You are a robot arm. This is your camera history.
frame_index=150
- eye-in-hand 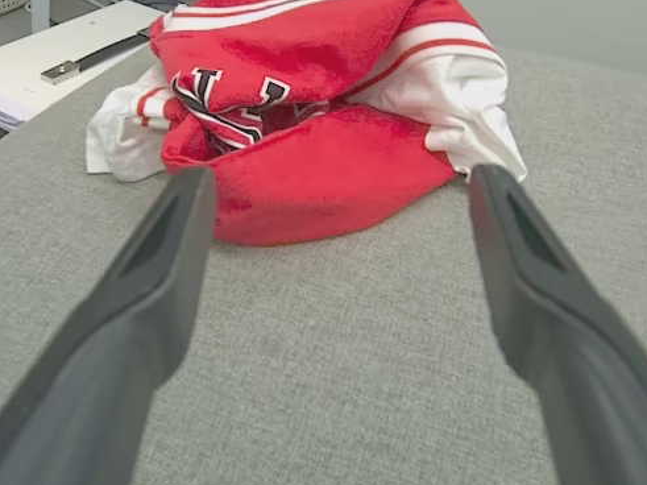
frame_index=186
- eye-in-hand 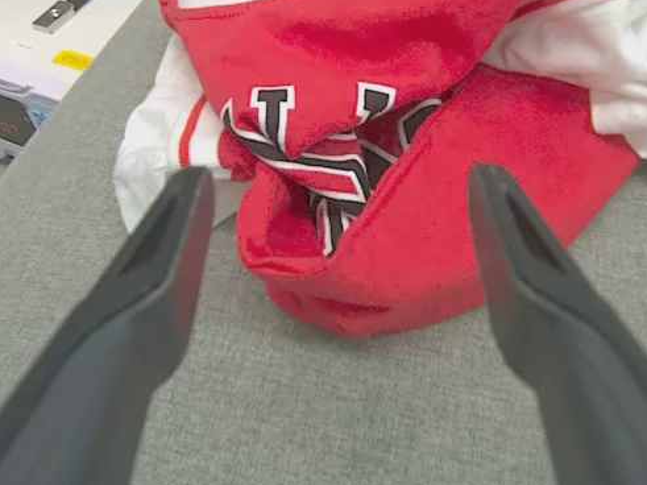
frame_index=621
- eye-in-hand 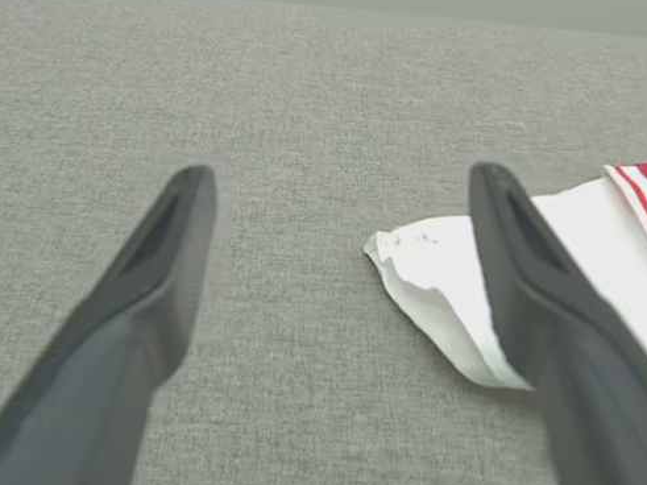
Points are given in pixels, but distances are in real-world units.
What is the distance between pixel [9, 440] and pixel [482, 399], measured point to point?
~17.7 centimeters.
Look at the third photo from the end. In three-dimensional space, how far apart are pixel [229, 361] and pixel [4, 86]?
~64.9 centimeters.
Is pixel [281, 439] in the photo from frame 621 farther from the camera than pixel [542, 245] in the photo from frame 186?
Yes.
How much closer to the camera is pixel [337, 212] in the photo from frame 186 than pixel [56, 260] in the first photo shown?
8.7 centimeters.
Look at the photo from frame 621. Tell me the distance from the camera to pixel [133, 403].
~7.7 centimeters.
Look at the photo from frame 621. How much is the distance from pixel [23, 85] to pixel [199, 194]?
~26.0 centimeters.
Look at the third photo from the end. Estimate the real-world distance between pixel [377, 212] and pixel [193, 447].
~12.8 centimeters.
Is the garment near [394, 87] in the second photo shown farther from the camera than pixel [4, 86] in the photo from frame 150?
No.
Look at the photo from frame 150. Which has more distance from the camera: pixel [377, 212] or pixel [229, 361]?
Pixel [377, 212].
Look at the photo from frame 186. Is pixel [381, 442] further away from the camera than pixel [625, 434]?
Yes.
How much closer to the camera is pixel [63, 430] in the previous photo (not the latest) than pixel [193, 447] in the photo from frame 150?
16.1 centimeters.
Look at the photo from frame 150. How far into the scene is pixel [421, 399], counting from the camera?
~24.3 centimeters.
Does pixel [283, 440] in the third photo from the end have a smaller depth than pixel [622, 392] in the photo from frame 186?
No.
